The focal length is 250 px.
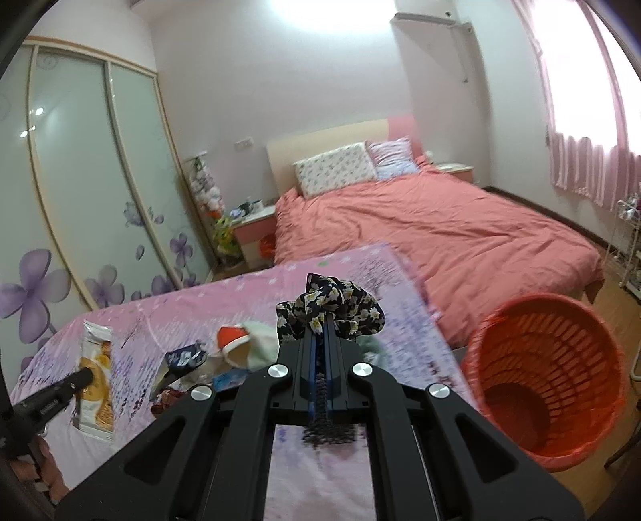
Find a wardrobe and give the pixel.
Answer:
(80, 180)

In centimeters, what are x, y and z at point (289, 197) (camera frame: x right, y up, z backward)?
(-24.5, 51.1, -193.0)

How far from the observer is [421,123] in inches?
80.57

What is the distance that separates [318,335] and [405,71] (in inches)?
104.93

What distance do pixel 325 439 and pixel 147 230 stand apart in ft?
5.684

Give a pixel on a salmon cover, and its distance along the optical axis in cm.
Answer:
(421, 224), 112.9 cm

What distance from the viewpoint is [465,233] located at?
37.26 inches

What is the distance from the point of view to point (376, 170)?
1.973m

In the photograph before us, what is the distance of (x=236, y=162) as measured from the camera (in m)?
2.055

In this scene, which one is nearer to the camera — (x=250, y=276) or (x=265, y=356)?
(x=265, y=356)

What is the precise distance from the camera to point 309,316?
0.122 metres

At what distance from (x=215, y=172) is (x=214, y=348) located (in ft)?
6.985

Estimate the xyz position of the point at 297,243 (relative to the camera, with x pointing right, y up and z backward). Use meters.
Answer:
(-0.117, 0.092, -1.277)

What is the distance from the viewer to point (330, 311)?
127 mm

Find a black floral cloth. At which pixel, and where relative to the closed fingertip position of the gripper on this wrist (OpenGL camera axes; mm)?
(333, 309), offset (6, 11, 0)

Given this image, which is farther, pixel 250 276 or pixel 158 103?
pixel 158 103

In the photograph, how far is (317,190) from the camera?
76.16 inches

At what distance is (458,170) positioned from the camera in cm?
194.2

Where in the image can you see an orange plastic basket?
(549,372)

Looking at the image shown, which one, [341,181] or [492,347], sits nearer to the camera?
[492,347]

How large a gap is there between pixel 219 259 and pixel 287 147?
1.283 metres
